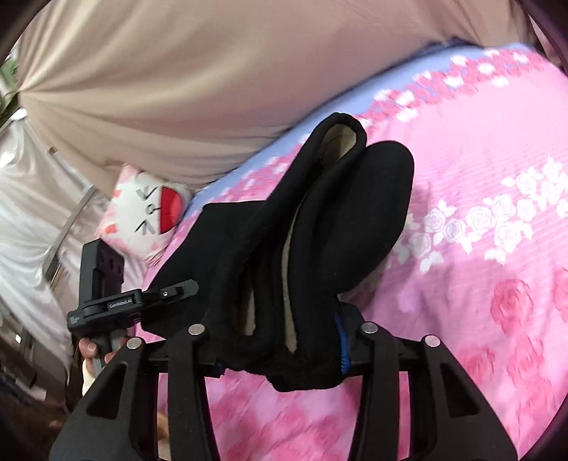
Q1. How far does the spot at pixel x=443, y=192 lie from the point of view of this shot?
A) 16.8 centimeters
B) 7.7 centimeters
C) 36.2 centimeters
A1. A

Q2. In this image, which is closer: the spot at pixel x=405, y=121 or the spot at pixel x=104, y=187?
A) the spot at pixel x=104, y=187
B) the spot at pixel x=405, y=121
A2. B

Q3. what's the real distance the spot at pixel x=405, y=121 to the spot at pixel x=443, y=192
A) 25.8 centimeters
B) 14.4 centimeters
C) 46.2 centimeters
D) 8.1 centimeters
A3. B

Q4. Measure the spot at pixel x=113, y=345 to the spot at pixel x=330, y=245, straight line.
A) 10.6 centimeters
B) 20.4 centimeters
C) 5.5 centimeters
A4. B

